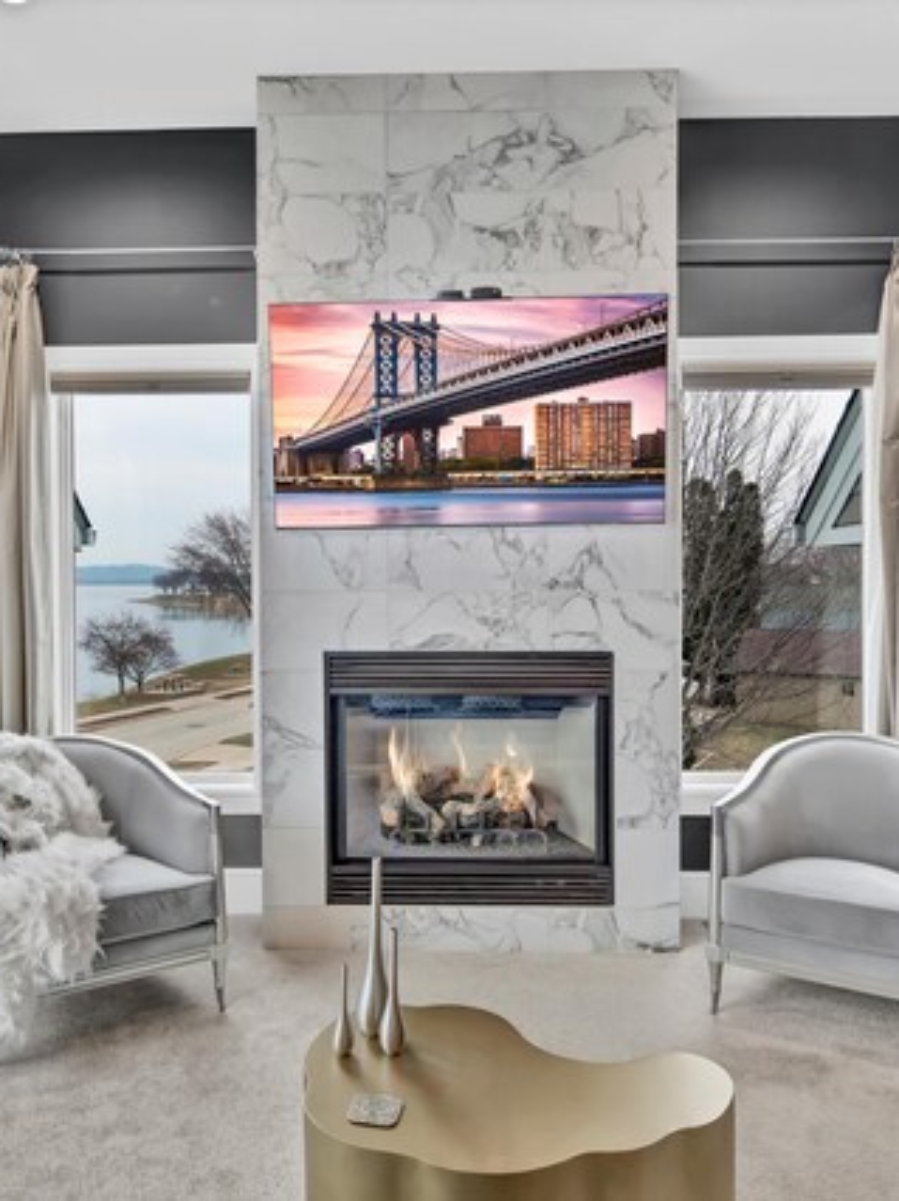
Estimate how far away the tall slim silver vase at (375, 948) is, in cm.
207.6
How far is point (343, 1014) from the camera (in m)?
2.025
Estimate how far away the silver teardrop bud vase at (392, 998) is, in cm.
203.2
